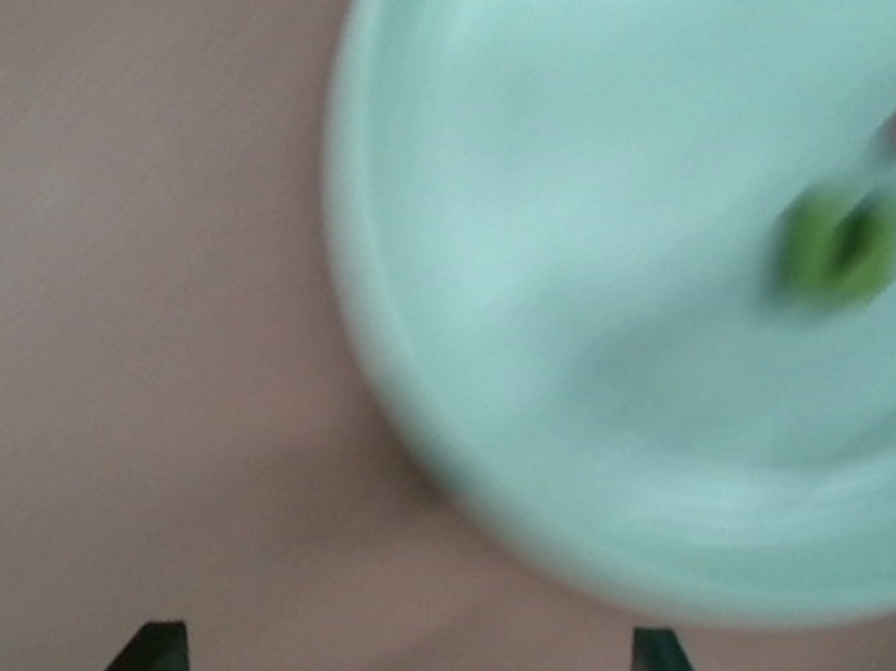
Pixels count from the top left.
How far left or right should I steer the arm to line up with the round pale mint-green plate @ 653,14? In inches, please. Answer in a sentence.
The TCP must translate sideways to align with the round pale mint-green plate @ 653,14, by 1.9 in to the right.
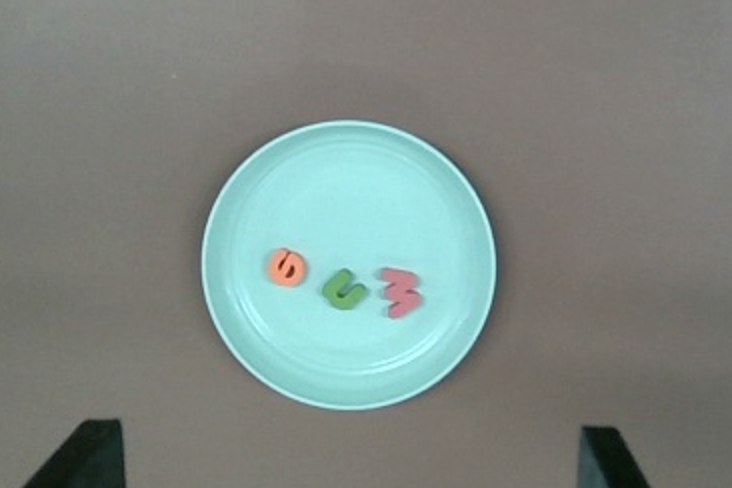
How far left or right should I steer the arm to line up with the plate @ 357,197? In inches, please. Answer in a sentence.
The TCP must translate sideways to align with the plate @ 357,197, by 0.8 in to the left.
